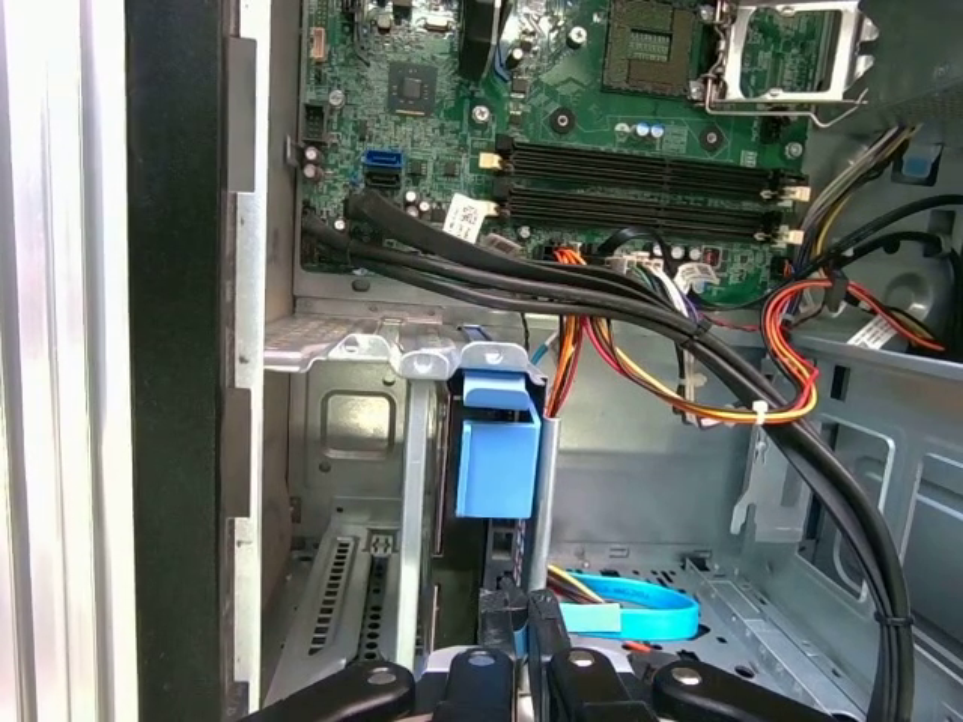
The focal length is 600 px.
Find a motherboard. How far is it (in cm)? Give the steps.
Location: (552, 113)
Opposite edges: (301, 140), (802, 154)
Apparent size = sqrt((802 - 301)^2 + (154 - 140)^2) = 501 px
Physical size: about 24.1 cm
Distance from the camera = focal length * physical size / apparent size = 600 * 24.1 / 501 = 28.9 cm
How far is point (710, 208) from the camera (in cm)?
29.1
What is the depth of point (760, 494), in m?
0.28
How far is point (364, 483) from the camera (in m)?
0.32
